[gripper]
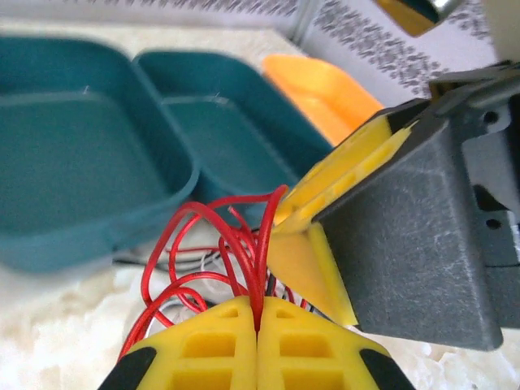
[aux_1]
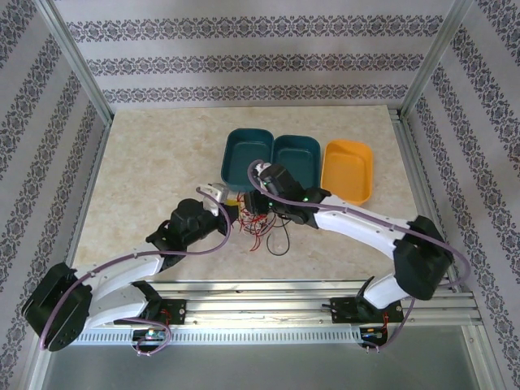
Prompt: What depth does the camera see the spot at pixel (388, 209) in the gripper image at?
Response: 3.0 inches

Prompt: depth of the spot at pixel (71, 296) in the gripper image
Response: 8.9 inches

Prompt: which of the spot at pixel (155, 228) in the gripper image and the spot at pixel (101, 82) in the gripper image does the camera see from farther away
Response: The spot at pixel (101, 82) in the gripper image

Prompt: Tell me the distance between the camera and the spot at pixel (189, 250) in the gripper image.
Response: 11.1 inches

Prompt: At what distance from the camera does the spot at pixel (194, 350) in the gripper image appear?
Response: 2.8 inches

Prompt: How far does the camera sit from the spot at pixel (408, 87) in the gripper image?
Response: 26.1 inches

